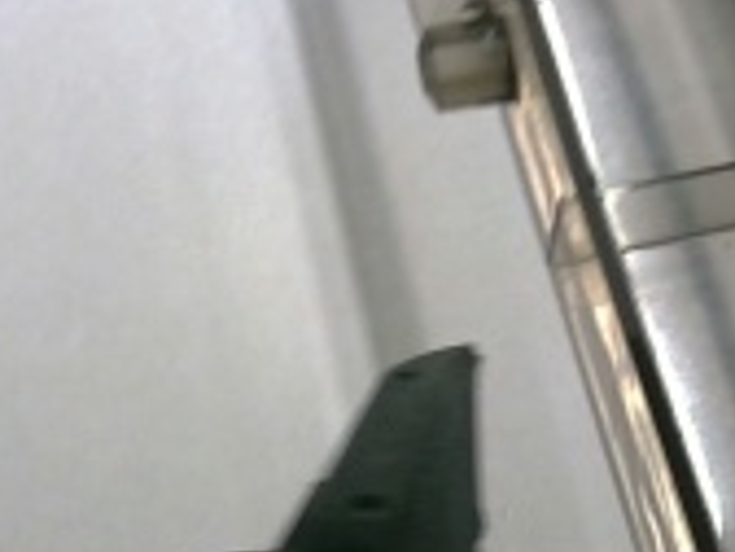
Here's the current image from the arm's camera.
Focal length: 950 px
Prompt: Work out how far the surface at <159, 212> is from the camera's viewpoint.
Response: ~20.1 centimeters.

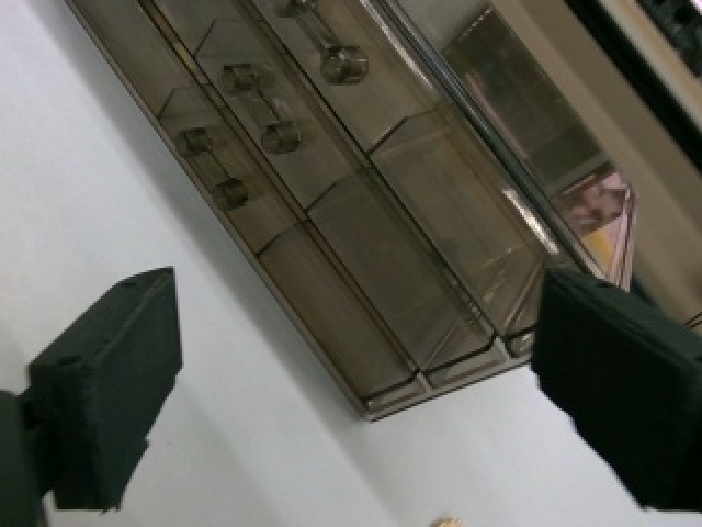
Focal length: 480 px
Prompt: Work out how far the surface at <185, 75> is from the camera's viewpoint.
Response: ~17.5 centimeters.

